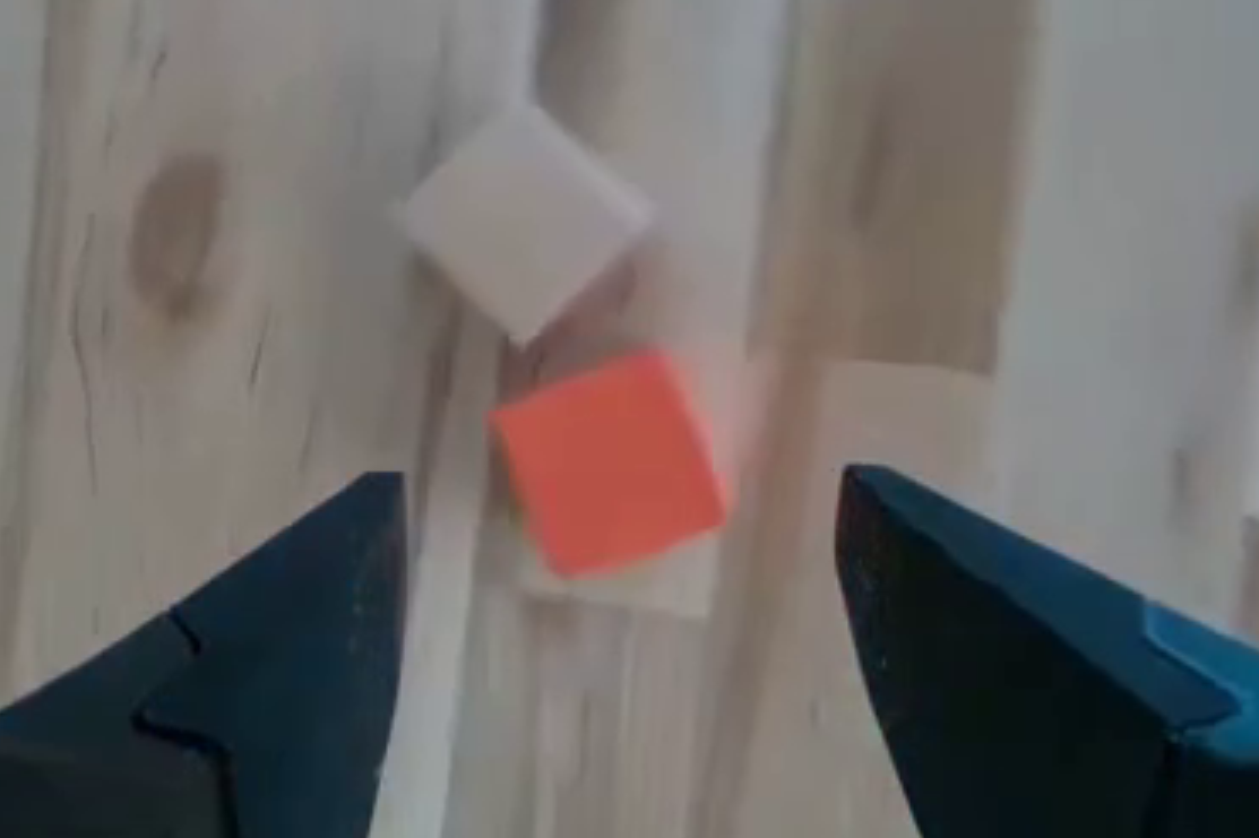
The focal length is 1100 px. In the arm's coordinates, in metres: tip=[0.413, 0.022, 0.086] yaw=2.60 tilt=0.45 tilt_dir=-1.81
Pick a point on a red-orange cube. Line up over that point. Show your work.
Red-orange cube: pixel (609, 459)
Spot straight below the gripper: (656, 470)
Offset right in the picture ≈ -0.008 m
Offset up in the picture ≈ 0.002 m
Picture right, in the arm's axes = (cos(yaw), sin(yaw)) = (cos(2.60), sin(2.60)) = (-0.857, 0.516)
Picture up, in the arm's axes = (-sin(yaw), cos(yaw)) = (-0.516, -0.857)
Move = offset right × picture right + offset up × picture up = -0.008 × (-0.857, 0.516) + 0.002 × (-0.516, -0.857) = (0.006, -0.006) m
New position = tip + move = (0.413, 0.022) + (0.006, -0.006) = (0.419, 0.016) m
Distance to move = √(0.006² + (-0.006)²) = 0.008 m
Lined up already (within 0.02 m)? 0.008 < 0.02, so yes
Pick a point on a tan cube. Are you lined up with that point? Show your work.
Tan cube: pixel (517, 218)
Spot straight below the gripper: (656, 470)
Offset right in the picture ≈ -0.022 m
Offset up in the picture ≈ 0.040 m
Picture right, in the arm's axes = (cos(yaw), sin(yaw)) = (cos(2.60), sin(2.60)) = (-0.857, 0.516)
Picture up, in the arm's axes = (-sin(yaw), cos(yaw)) = (-0.516, -0.857)
Move = offset right × picture right + offset up × picture up = -0.022 × (-0.857, 0.516) + 0.040 × (-0.516, -0.857) = (-0.002, -0.046) m
New position = tip + move = (0.413, 0.022) + (-0.002, -0.046) = (0.411, -0.024) m
Distance to move = √((-0.002)² + (-0.046)²) = 0.046 m
Lined up (within 0.02 m)? 0.046 ≥ 0.02, so no
